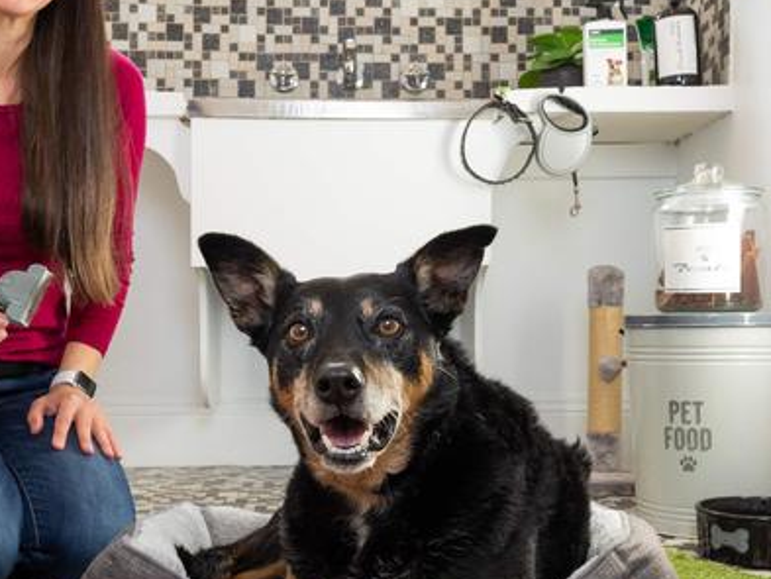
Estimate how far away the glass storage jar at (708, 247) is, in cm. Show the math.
Endpoints: (706, 163), (706, 311)
True size ≈ 38.2 cm
Size in pixels = 311 − 163 = 148 px
Focal length ≈ 1120 px
Depth = focal length × true size ÷ size in pixels = 1120 × 38.2 ÷ 148 = 289.1 cm
